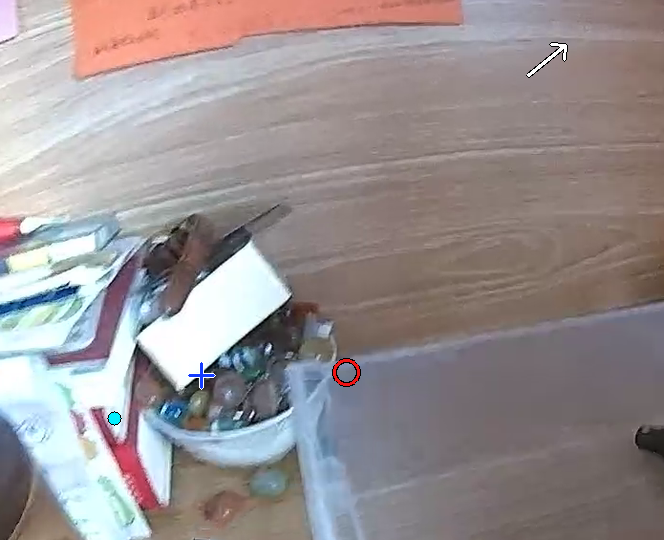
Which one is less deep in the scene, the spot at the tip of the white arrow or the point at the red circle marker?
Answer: the point at the red circle marker
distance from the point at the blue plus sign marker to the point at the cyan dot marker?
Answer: 0.050 m
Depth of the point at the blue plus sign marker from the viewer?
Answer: 0.285 m
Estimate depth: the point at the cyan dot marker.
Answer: 0.257 m
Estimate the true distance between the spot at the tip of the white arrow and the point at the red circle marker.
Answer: 0.230 m
